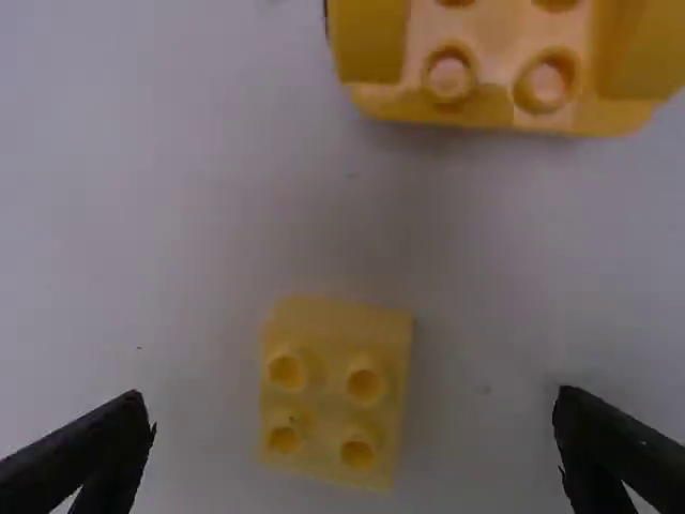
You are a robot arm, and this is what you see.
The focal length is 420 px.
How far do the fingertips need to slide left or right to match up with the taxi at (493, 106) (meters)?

right 0.024m

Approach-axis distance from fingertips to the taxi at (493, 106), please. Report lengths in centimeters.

~0.5cm

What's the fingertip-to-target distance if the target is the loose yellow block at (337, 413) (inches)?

~0.3in

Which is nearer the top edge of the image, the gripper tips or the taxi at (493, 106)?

the taxi at (493, 106)

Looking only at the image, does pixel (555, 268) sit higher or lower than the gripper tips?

higher

